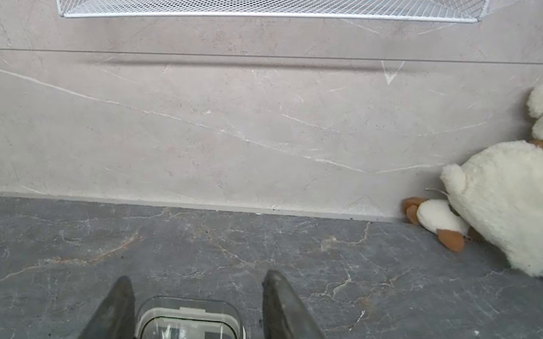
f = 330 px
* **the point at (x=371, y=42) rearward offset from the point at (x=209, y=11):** 15.4 centimeters
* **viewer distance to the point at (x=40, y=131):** 47.2 centimeters
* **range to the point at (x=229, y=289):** 41.4 centimeters
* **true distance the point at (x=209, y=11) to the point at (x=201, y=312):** 25.5 centimeters
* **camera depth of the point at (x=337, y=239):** 51.1 centimeters
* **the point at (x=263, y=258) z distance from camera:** 46.2 centimeters
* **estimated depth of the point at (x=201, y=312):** 26.7 centimeters
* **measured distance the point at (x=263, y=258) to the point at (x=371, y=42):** 30.5 centimeters
